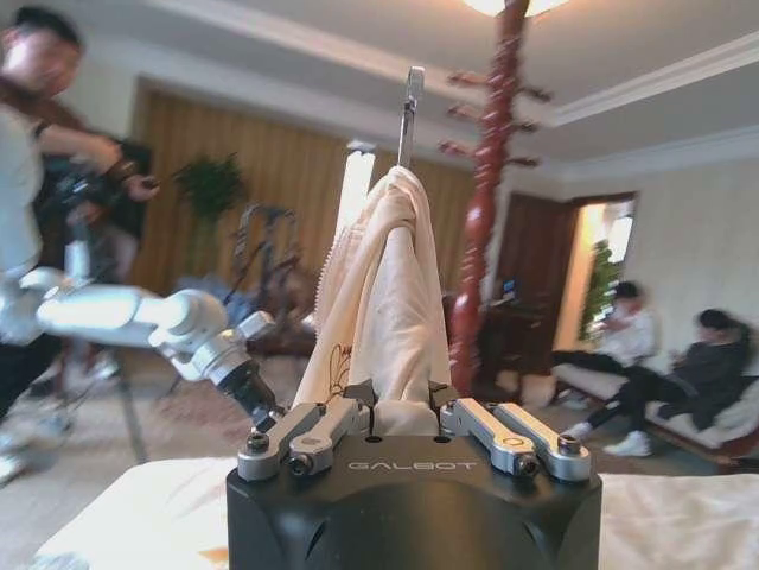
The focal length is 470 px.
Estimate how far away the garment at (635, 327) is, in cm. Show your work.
Physical span ≈ 52.5 cm
Endpoints: (619, 362), (644, 309)
Apparent span = √((644 - 619)² + (362 - 309)²) = 59 px
Distance = focal length × physical span / apparent span = 470 × 52.5 / 59 = 418.2 cm
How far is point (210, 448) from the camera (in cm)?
224.2
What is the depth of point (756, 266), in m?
3.364
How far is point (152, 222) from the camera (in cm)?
468.2
